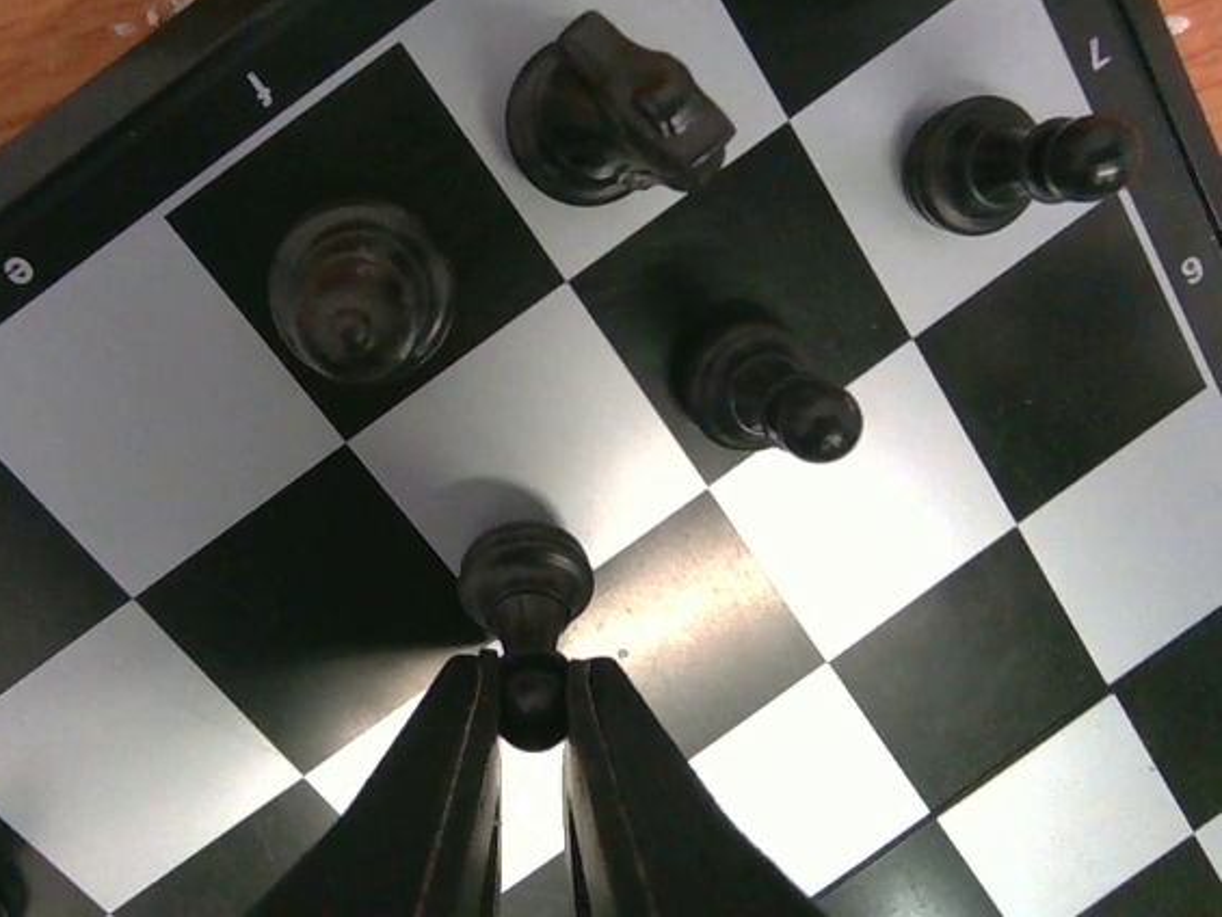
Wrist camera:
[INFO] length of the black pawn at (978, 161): 2 centimeters.
